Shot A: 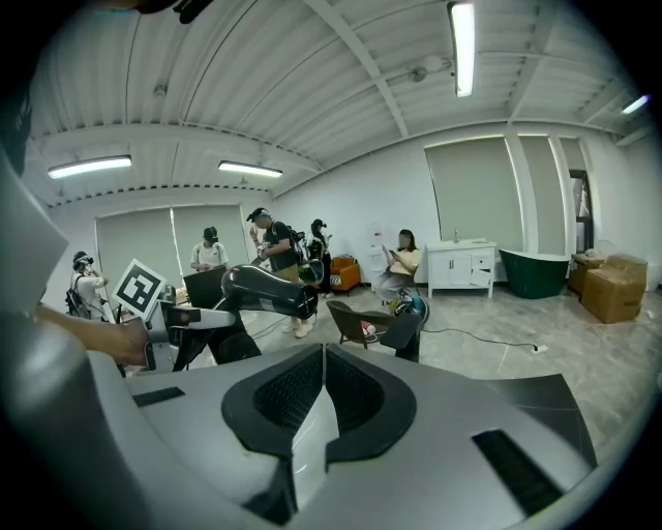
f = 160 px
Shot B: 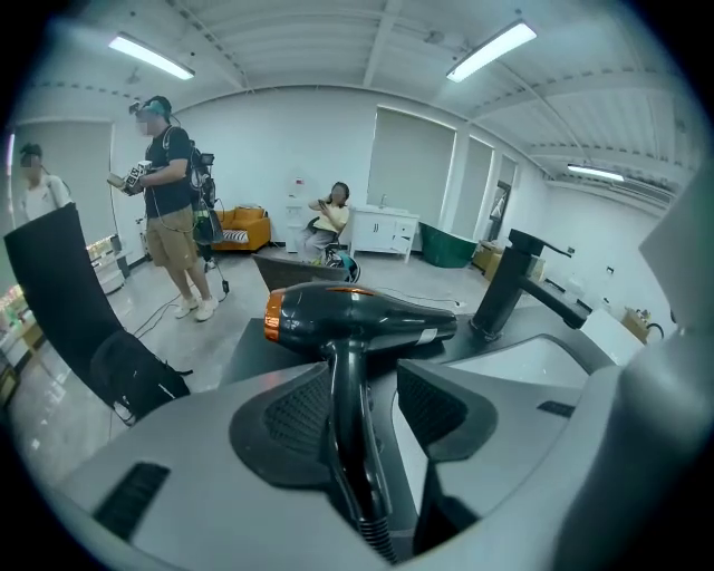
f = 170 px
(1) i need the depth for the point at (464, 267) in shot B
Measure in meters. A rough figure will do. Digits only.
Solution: 2.9
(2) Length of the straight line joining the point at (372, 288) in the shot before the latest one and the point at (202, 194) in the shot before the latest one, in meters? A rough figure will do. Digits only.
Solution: 4.2
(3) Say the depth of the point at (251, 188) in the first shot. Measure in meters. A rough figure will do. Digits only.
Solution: 3.6
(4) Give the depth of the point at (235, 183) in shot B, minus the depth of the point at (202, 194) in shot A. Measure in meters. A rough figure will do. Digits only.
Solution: -0.6
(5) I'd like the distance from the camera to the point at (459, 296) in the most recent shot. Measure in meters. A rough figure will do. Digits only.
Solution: 1.9
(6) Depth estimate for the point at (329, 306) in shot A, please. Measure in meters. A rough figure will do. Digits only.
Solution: 1.1
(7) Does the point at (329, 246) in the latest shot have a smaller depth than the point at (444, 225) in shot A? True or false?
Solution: true
